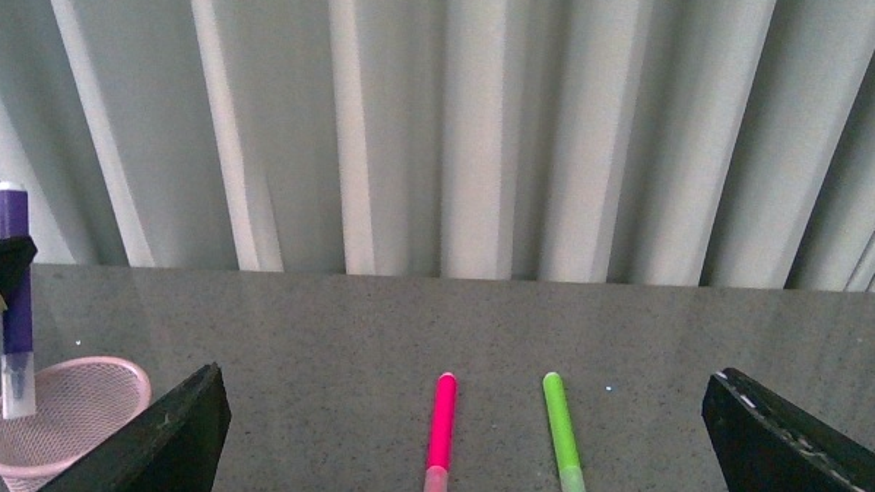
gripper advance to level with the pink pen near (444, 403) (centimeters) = 26.1
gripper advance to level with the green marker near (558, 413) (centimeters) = 24.9
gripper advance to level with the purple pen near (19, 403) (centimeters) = 17.0
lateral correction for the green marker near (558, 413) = right
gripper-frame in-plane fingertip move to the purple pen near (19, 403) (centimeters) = left by 23.5 / down by 17.4
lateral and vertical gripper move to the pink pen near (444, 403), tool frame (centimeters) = right by 2.0 / down by 26.1
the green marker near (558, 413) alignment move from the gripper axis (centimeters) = right by 10.7 / down by 26.0
